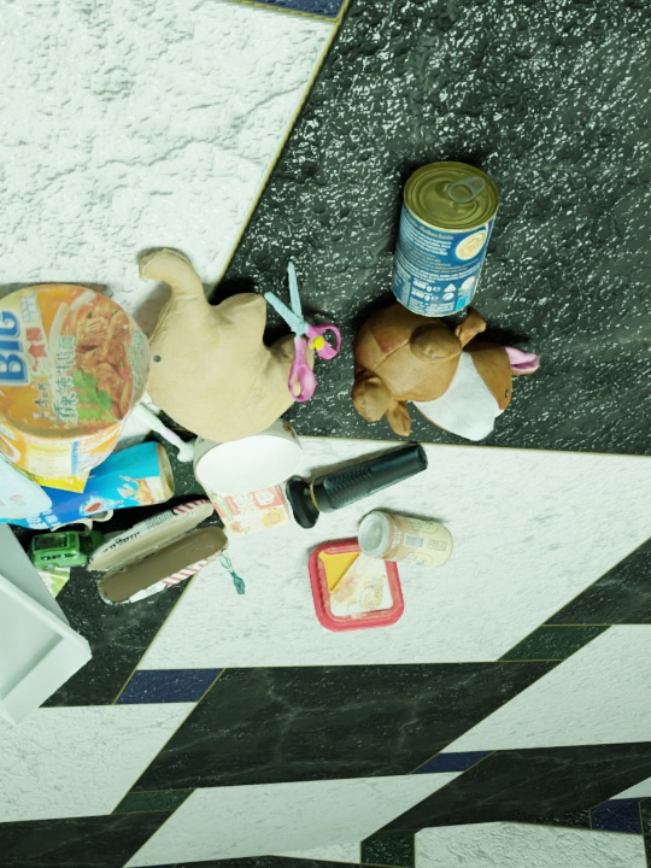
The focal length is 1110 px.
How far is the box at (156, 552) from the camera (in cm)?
127.5
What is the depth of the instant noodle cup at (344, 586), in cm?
146.0
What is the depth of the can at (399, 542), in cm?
140.1
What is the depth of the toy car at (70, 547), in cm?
129.3
